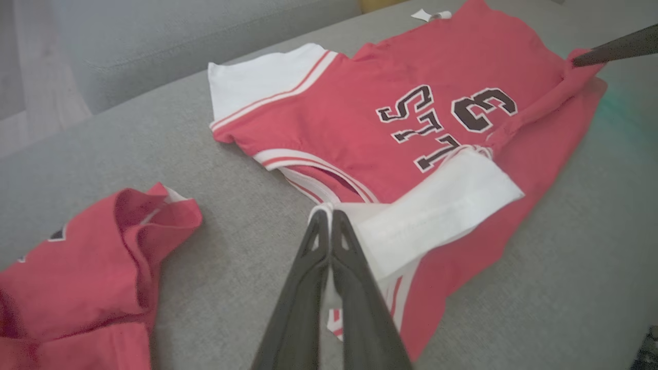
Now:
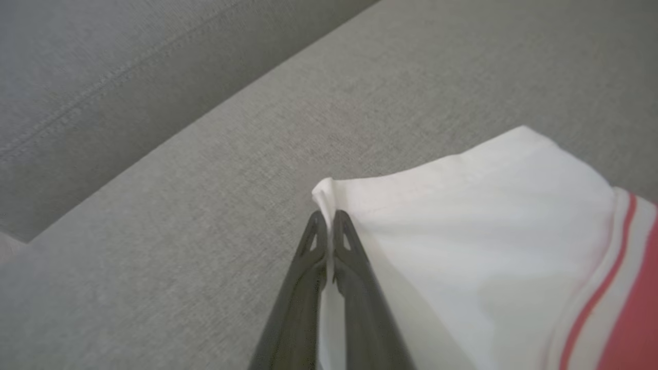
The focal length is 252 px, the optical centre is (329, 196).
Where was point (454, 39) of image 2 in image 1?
[369, 28]
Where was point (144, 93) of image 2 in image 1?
[213, 49]
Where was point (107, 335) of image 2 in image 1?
[204, 94]
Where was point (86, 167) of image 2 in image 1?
[172, 80]
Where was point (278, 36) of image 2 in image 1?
[290, 37]
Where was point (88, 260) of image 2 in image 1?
[195, 80]
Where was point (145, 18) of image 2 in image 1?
[222, 13]
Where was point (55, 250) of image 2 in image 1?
[177, 80]
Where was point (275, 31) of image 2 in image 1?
[289, 33]
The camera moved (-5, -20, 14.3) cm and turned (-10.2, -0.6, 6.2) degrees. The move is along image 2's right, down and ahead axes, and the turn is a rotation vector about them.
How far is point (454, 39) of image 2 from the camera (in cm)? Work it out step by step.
In image 1: (369, 28)
Lens distortion: small
Corrected for the turn = (369, 28) rotated by (10.2, 0.6, -6.2) degrees = (354, -51)
Shift in x = 354 − 454 = -100 px
Pixels from centre = 354 − 329 = 25 px
Depth = (focal length × move right − pixels from centre × move ahead) / shift = (252 × (-5) − 25 × 14.3) / (-100) = (-1260 − 357.5) / (-100) = -1617.5 / (-100) = 16.2 cm
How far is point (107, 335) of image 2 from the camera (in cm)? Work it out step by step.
In image 1: (204, 94)
Lens distortion: too large to triangulate
Estimated depth ≈ 10.3 cm
